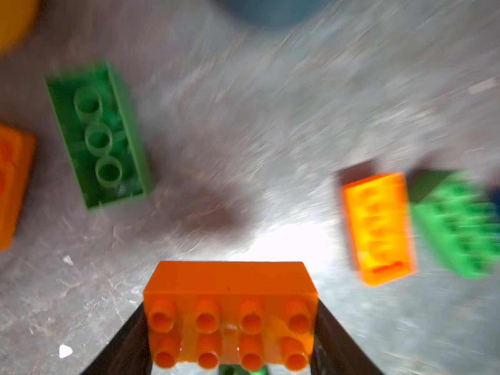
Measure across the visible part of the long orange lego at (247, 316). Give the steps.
Actual span ≈ 5.9 cm
Edges: (146, 316), (316, 317)
Span in the image = √((316 - 146)² + (317 - 316)²) = 170 px
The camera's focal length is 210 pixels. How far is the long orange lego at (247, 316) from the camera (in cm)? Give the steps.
Depth = focal length × actual span / span in the image = 210 × 5.9 / 170 = 7.3 cm
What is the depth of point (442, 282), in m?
0.159
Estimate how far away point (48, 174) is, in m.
0.127
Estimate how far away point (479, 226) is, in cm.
13.3
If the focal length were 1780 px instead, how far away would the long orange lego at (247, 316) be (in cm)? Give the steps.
Depth = focal length × actual span / span in the image = 1780 × 5.9 / 170 = 61.8 cm
